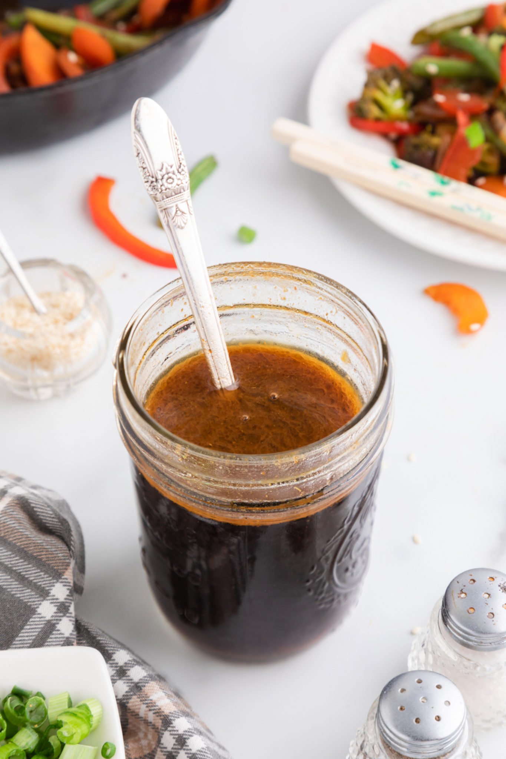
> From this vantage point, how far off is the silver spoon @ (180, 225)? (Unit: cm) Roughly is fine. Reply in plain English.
The distance between the lens and the silver spoon @ (180, 225) is 36 centimeters.
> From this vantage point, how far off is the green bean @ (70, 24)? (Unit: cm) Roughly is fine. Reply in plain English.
The distance between the lens and the green bean @ (70, 24) is 63 centimeters.
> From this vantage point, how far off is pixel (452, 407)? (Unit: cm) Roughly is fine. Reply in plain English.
The distance between the lens and pixel (452, 407) is 51 centimeters.
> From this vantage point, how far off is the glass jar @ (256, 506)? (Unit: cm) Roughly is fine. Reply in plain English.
The distance between the lens and the glass jar @ (256, 506) is 37 centimeters.
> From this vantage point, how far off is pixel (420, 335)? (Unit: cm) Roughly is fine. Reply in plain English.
The distance between the lens and pixel (420, 335) is 53 centimeters.
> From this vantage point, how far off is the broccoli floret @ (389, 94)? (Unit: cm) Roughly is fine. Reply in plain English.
The distance between the lens and the broccoli floret @ (389, 94) is 59 centimeters.
